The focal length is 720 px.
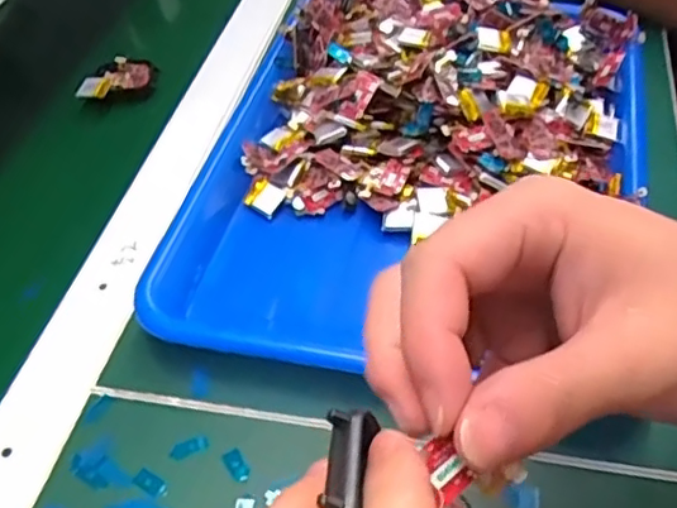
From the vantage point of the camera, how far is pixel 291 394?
0.348m

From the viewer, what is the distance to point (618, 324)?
0.594 feet

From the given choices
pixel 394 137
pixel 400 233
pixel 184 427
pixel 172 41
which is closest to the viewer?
pixel 184 427

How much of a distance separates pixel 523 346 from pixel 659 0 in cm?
38.9

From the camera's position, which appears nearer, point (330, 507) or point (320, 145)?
point (330, 507)

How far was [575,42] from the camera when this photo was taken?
18.13 inches

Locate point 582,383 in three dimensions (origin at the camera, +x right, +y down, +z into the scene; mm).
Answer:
(62, 33, 178)

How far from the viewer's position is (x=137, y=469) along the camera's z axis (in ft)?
1.083

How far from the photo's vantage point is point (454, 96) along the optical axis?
42.4 cm

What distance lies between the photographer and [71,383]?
36.2cm

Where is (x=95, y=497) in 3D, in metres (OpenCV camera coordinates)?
(-0.106, 0.106, 0.323)

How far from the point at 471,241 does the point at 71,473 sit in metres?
0.235

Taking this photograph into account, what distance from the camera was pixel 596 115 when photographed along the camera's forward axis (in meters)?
0.425

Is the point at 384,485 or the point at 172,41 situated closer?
the point at 384,485

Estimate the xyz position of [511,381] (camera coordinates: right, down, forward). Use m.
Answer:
(0.045, 0.033, 0.182)

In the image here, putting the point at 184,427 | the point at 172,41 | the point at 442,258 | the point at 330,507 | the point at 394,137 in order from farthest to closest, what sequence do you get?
the point at 172,41 → the point at 394,137 → the point at 184,427 → the point at 442,258 → the point at 330,507

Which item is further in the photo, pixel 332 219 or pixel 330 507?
pixel 332 219

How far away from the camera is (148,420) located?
13.65 inches

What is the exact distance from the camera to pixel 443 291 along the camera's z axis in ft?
0.599

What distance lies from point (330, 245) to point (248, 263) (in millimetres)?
47

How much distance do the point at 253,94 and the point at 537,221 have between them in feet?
1.039

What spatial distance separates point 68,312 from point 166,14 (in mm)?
1043

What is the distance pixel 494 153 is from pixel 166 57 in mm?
1136
